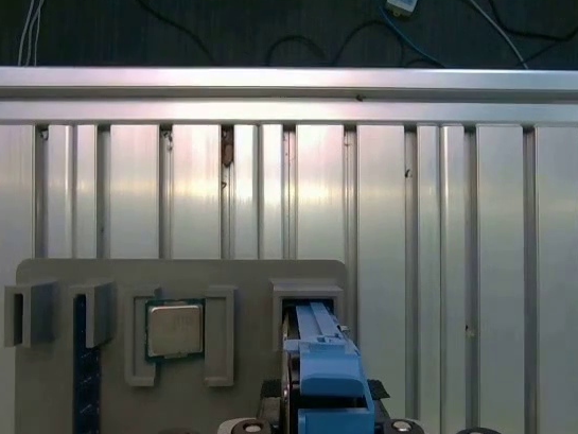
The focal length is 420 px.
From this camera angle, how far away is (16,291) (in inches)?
9.29

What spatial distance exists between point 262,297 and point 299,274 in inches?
1.07

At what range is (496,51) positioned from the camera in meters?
1.158

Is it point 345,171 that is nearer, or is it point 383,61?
point 345,171

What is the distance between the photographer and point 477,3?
1161mm

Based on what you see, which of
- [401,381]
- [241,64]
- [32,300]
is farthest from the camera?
[241,64]

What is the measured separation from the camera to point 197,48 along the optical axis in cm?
113.4

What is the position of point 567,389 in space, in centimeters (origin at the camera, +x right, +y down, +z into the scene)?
(18.5, 11.4, 26.9)

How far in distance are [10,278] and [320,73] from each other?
0.240 m

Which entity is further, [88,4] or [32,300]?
[88,4]

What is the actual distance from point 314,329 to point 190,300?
10.8cm

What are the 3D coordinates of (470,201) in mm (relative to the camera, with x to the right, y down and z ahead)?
(121, -10, 279)

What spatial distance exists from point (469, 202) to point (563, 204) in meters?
0.064

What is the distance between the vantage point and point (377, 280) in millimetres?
271

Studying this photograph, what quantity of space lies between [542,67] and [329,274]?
3.962 feet

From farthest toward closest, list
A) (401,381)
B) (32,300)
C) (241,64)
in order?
(241,64) → (401,381) → (32,300)

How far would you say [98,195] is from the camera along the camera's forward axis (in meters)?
0.273

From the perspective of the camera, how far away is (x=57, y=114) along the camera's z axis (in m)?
0.274

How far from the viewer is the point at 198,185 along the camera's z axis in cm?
27.3

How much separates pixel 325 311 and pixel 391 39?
1.111 m

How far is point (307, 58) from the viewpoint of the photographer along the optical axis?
1139mm

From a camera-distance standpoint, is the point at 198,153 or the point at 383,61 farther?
the point at 383,61

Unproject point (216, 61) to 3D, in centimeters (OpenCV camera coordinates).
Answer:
(-19.1, -41.3, 113.3)
